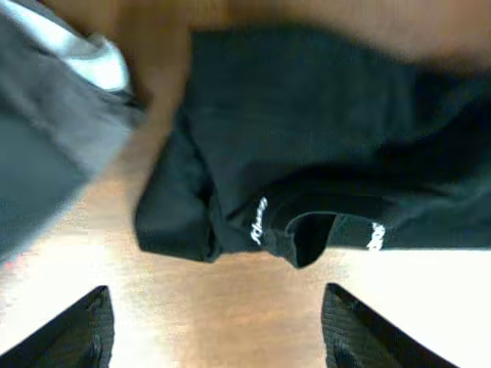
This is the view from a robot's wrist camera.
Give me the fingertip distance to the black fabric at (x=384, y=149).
195 millimetres
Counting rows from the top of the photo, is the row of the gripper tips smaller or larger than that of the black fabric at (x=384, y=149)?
larger
